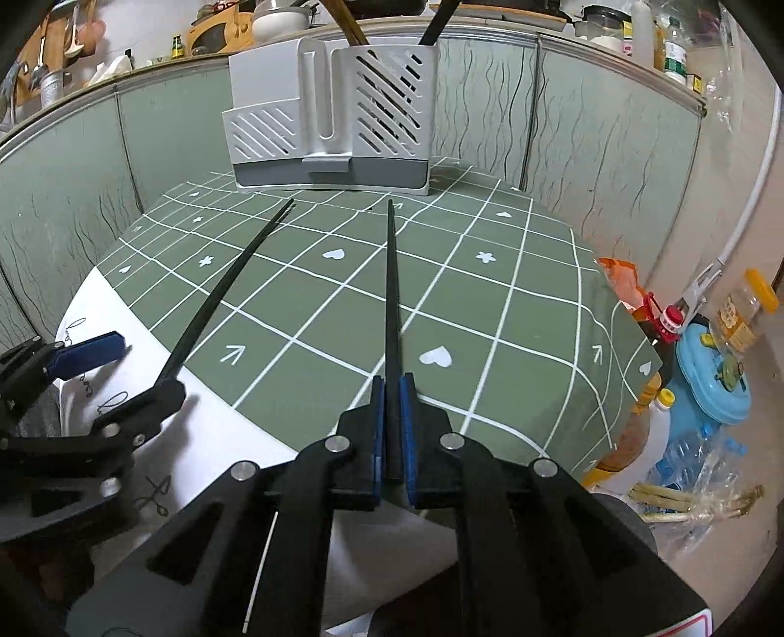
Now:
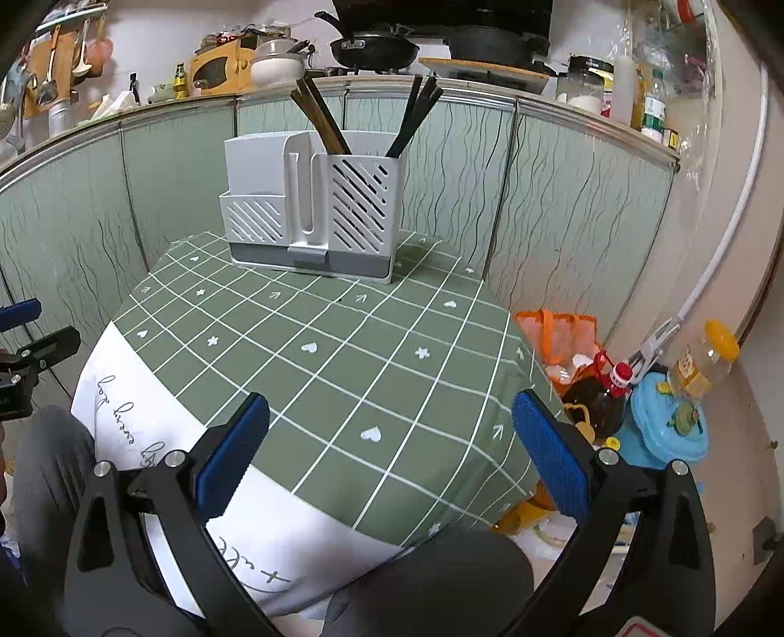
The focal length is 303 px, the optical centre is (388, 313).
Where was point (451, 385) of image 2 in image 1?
[532, 292]
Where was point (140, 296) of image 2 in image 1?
[129, 236]
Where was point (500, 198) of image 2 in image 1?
[528, 135]
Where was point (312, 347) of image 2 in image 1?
[338, 253]
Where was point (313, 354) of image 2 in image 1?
[339, 260]
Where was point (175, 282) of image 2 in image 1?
[169, 217]
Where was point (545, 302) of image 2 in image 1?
hidden
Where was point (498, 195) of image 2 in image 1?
[526, 132]
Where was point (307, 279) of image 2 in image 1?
[327, 194]
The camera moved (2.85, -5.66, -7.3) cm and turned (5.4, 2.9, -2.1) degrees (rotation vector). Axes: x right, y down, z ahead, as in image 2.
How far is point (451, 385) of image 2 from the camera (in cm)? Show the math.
Same point in image 1: (532, 292)
Lens distortion: too large to triangulate
Estimated depth: about 26.0 cm
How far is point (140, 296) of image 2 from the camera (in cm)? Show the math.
Same point in image 1: (129, 236)
Lens distortion: too large to triangulate
Estimated depth: about 32.3 cm
